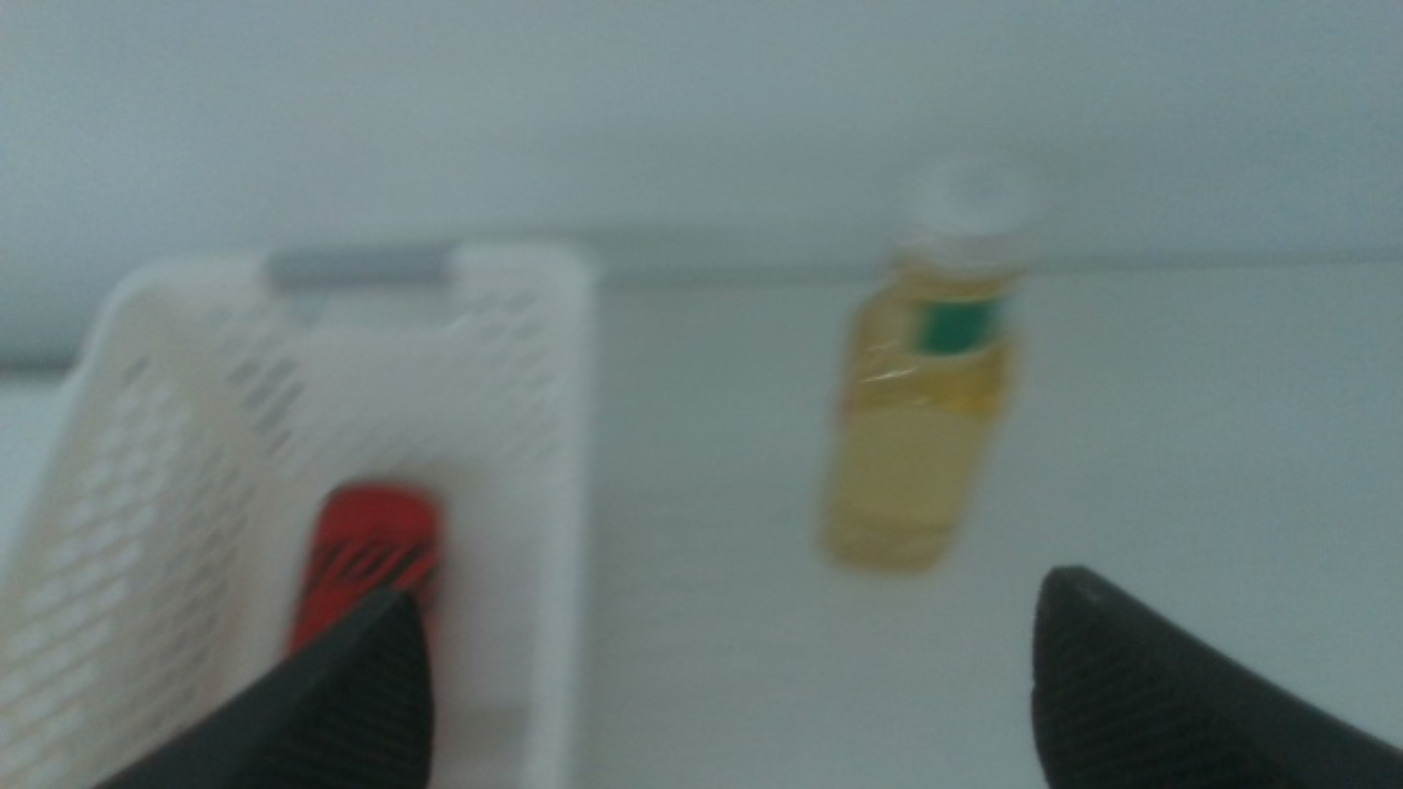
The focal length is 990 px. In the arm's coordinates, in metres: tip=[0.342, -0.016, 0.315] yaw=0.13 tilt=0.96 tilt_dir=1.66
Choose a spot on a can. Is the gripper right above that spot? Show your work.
Can: pixel (369, 564)
Where the gripper would land: below the picture
Offset right in the picture ~ -0.139 m
Offset up in the picture ~ 0.142 m
Picture right, in the arm's axes = (cos(yaw), sin(yaw)) = (cos(0.13), sin(0.13)) = (0.992, 0.130)
Picture up, in the arm's axes = (-sin(yaw), cos(yaw)) = (-0.130, 0.992)
Move = offset right * picture right + offset up * picture up = -0.139 * (0.992, 0.130) + 0.142 * (-0.130, 0.992) = (-0.156, 0.123) m
New position = tip + move = (0.342, -0.016) + (-0.156, 0.123) = (0.186, 0.107) m
Distance to move = sqrt((-0.156)**2 + 0.123**2) = 0.199 m
Lined up (within 0.02 m)? 0.199 >= 0.02, so no
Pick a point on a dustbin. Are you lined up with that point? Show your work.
Dustbin: pixel (527, 439)
Where the gripper would land: below the picture
Offset right in the picture ~ -0.075 m
Offset up in the picture ~ 0.203 m
Picture right, in the arm's axes = (cos(yaw), sin(yaw)) = (cos(0.13), sin(0.13)) = (0.992, 0.130)
Picture up, in the arm's axes = (-sin(yaw), cos(yaw)) = (-0.130, 0.992)
Move = offset right * picture right + offset up * picture up = -0.075 * (0.992, 0.130) + 0.203 * (-0.130, 0.992) = (-0.101, 0.192) m
New position = tip + move = (0.342, -0.016) + (-0.101, 0.192) = (0.241, 0.176) m
Distance to move = sqrt((-0.101)**2 + 0.192**2) = 0.217 m
Lined up (within 0.02 m)? 0.217 >= 0.02, so no
